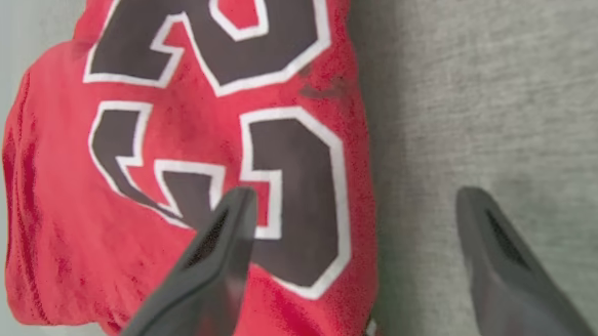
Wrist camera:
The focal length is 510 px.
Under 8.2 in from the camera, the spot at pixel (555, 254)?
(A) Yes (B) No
A
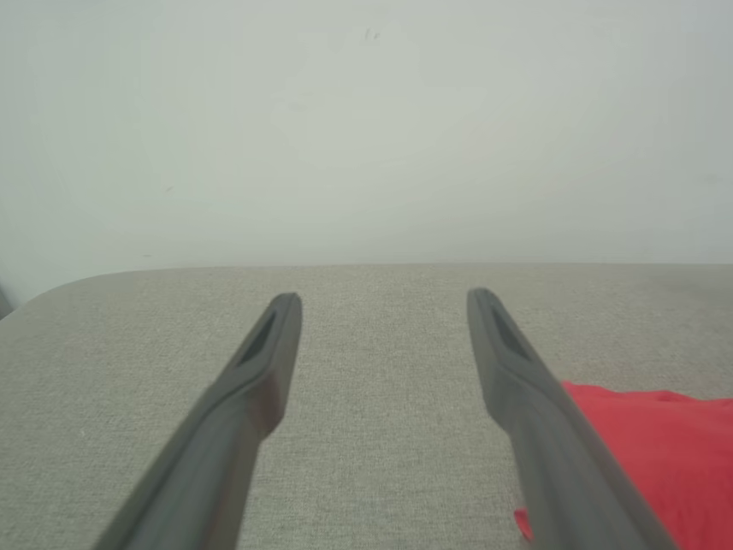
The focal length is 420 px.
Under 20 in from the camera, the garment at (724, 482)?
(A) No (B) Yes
B
